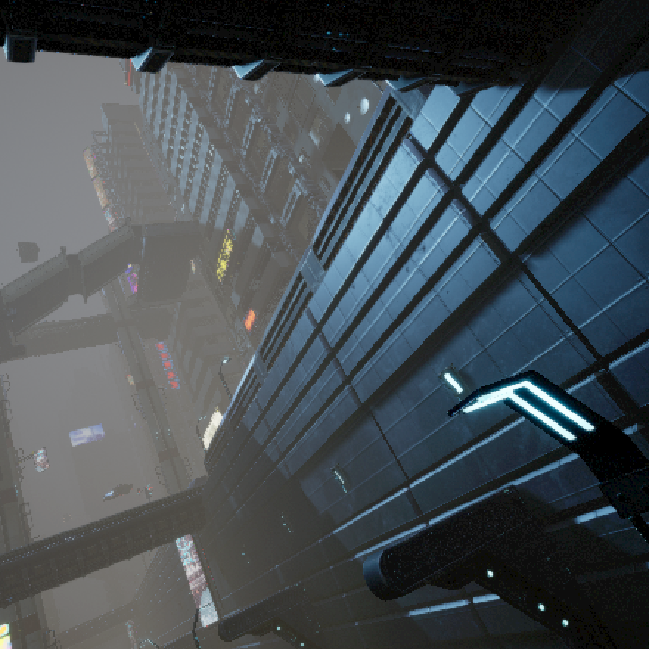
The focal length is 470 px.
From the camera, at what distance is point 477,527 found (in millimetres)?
8773

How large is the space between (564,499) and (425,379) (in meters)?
3.70

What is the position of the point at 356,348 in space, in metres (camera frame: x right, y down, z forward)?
(0.80, 0.68, 13.09)

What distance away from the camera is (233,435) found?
21851mm

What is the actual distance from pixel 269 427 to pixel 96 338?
161 feet

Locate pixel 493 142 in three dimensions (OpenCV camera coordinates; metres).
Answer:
(2.98, -3.27, 9.11)

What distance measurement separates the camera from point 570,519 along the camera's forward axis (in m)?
8.93

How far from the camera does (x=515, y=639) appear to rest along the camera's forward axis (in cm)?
1054

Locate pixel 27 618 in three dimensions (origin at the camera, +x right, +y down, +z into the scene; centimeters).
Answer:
(-1979, 1959, 2850)

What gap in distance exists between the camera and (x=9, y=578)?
72.1 feet

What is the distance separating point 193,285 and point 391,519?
5576 cm

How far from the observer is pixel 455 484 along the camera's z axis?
10946 millimetres

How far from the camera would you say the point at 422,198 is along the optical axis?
1039 centimetres

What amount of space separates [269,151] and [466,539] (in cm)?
3596

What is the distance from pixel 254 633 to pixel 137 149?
3006 inches

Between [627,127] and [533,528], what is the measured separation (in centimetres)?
684

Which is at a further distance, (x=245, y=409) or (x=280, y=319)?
(x=245, y=409)

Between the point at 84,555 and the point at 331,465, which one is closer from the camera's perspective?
the point at 331,465

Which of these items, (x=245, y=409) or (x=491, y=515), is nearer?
(x=491, y=515)

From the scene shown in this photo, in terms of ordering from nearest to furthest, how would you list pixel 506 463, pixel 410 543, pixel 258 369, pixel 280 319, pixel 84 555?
pixel 410 543 < pixel 506 463 < pixel 280 319 < pixel 258 369 < pixel 84 555

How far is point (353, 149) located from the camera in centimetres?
3438

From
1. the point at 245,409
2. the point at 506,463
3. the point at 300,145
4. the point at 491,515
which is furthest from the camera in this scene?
the point at 300,145

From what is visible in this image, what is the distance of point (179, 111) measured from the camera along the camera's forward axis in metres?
45.5
